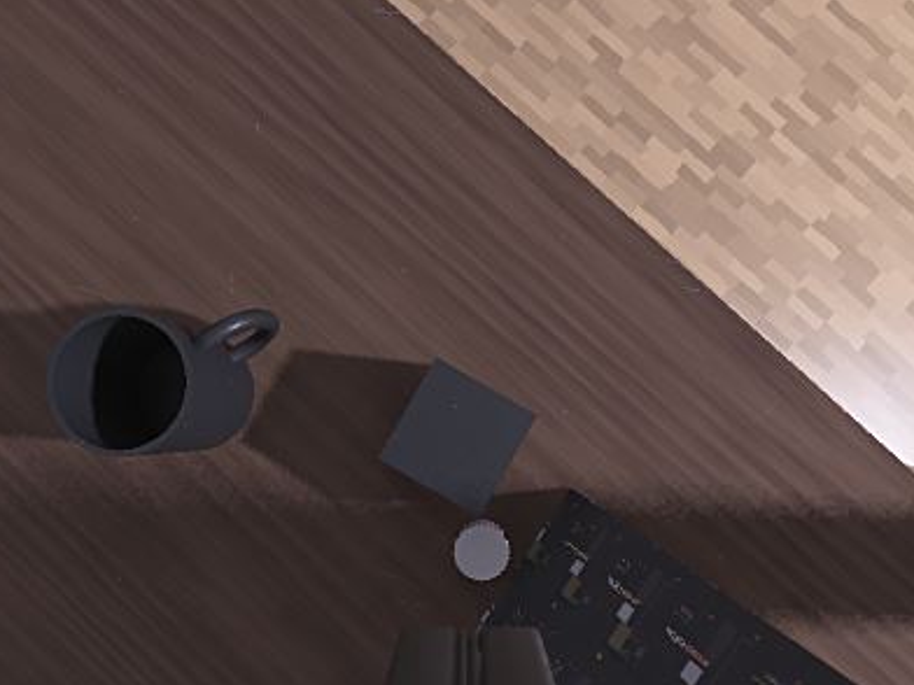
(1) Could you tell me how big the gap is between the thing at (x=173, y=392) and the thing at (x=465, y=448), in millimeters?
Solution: 81 mm
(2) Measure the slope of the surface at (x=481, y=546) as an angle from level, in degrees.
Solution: 0°
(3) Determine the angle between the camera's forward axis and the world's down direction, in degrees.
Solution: 6°
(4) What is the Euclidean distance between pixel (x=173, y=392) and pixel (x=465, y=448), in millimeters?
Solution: 182 mm
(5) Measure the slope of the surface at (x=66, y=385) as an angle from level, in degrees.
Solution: 90°
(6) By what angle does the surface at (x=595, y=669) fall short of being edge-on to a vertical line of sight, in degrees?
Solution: 19°
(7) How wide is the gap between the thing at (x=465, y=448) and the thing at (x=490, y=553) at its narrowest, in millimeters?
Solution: 8 mm
